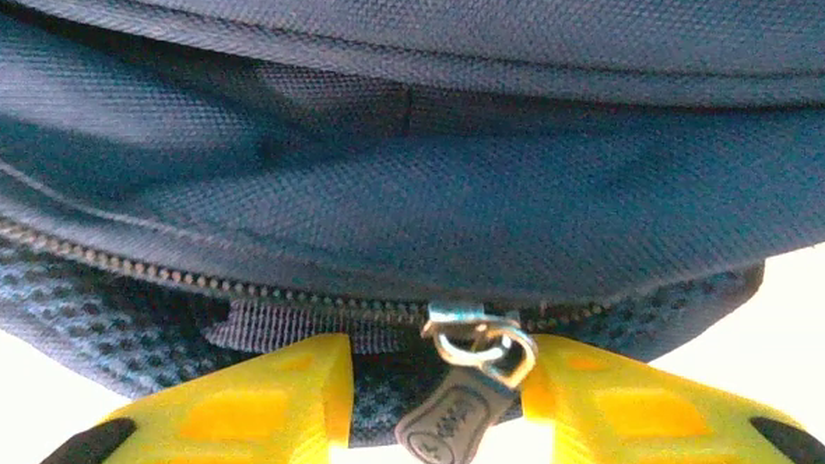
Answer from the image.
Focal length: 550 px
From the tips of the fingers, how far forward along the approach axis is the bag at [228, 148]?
0.3 in
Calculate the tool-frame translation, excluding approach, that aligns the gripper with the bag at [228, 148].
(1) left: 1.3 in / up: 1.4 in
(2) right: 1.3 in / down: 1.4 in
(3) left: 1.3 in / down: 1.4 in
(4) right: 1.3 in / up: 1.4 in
1
